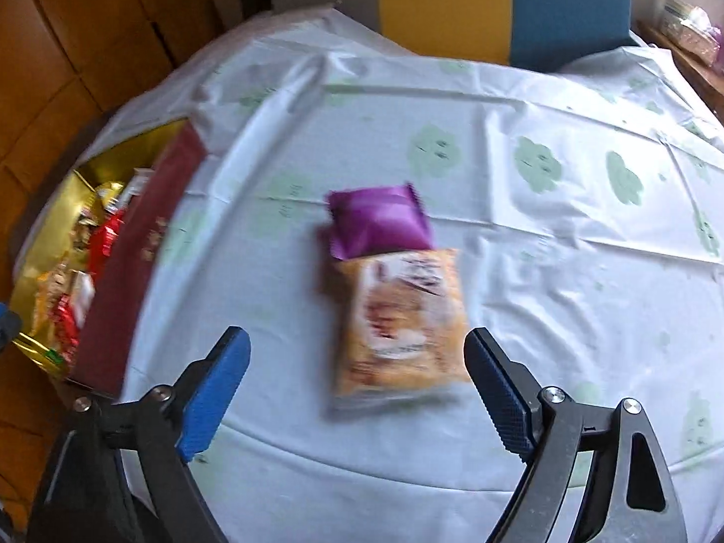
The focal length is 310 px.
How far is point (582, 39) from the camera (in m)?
0.504
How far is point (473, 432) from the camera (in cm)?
12.9
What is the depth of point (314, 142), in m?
0.265
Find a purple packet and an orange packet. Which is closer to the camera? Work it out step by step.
Purple packet: pixel (381, 221), depth ≈ 17.5 cm
Orange packet: pixel (404, 321), depth ≈ 14.8 cm
Depths: 14.8 < 17.5
Answer: orange packet
